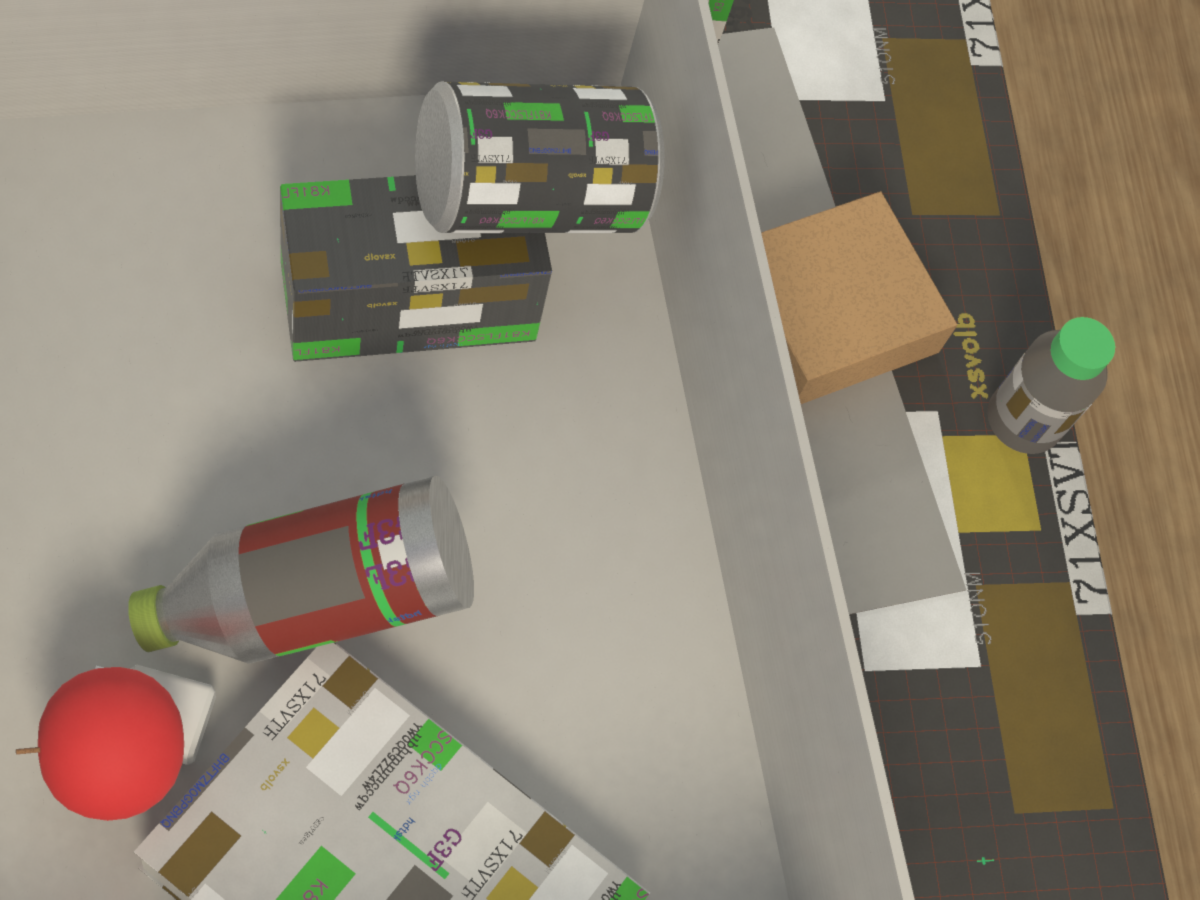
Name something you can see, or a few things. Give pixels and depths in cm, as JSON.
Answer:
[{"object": "bottle", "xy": [315, 577], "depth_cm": 89.5}, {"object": "can", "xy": [538, 158], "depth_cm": 94.7}]

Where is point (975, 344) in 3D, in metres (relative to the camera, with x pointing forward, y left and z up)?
(1.110, -0.213, 0.060)

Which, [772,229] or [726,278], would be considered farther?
[772,229]

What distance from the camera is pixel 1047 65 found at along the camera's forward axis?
214.1 cm

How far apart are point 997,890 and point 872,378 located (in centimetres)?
28.6

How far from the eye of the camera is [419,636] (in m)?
0.986

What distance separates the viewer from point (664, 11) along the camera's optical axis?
3.379 ft

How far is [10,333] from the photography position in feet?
3.342

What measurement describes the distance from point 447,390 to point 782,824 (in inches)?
11.31

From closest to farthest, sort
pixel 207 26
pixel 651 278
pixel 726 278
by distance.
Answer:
pixel 726 278, pixel 207 26, pixel 651 278

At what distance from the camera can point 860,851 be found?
0.844m

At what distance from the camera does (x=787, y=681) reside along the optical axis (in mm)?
926

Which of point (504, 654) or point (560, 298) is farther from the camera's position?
point (560, 298)

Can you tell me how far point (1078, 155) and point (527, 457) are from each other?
4.065ft

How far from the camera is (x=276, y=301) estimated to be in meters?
1.050

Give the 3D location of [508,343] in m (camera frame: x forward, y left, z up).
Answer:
(1.057, 0.049, 0.057)

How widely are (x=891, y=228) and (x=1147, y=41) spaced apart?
4.002ft

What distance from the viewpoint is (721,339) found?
98.2 cm
